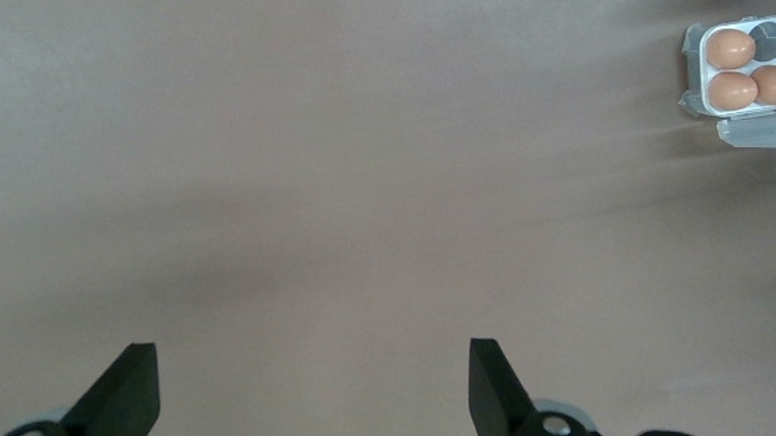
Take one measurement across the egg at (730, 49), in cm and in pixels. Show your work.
True size ≈ 4.1 cm
Edges: (730, 29), (730, 68)
Size in the image = 68 - 29 = 39 px
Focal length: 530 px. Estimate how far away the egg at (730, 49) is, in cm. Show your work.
Distance = focal length · true size / size in the image = 530 · 4.1 / 39 = 55.7 cm
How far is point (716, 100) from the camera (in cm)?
56.2
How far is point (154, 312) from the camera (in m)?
0.618
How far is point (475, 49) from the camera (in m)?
0.580
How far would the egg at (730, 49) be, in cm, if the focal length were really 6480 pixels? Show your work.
Distance = focal length · true size / size in the image = 6480 · 4.1 / 39 = 681.2 cm
